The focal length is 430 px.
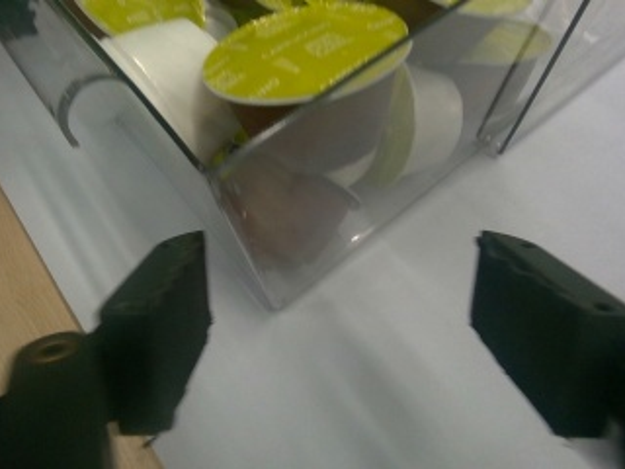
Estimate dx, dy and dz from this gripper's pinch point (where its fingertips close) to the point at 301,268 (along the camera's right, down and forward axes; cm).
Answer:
(-1.1, 0.5, 5.3)

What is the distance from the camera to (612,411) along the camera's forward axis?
0.221ft

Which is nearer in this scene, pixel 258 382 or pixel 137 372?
pixel 137 372

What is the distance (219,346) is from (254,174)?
92mm

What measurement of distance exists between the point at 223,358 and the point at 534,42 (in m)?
0.158

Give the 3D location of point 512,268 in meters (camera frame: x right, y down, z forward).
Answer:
(0.039, 0.007, 0.083)

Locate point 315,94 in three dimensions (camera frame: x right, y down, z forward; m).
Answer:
(0.001, -0.030, 0.091)

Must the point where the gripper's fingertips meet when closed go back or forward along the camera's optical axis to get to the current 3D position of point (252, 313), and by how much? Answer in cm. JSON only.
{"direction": "forward", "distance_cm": 5.2}

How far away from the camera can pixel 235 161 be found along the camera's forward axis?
0.259 feet

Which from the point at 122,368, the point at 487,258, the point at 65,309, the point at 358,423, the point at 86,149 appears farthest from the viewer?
the point at 86,149

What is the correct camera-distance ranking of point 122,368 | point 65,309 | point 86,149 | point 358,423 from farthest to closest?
point 86,149
point 65,309
point 358,423
point 122,368

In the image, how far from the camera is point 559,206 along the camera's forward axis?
185 millimetres

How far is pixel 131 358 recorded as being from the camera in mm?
68

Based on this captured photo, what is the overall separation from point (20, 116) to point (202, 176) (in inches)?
7.97

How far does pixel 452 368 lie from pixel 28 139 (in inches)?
8.87

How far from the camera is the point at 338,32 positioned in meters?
0.107

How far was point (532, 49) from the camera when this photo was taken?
0.503 ft

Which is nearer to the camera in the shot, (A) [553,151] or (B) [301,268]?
(B) [301,268]

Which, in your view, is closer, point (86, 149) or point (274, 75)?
point (274, 75)

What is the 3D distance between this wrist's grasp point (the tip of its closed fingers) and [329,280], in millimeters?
60

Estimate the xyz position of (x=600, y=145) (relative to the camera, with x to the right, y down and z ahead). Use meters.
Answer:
(0.135, -0.042, 0.200)

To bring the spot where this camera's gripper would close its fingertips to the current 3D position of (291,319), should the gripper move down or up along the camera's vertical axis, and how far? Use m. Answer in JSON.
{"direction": "down", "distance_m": 0.024}

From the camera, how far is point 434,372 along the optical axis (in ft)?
0.505

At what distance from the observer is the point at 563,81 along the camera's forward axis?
21.7 centimetres

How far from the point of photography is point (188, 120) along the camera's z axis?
0.370ft

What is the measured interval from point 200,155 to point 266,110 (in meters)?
0.032

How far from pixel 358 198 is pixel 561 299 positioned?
8.9 centimetres
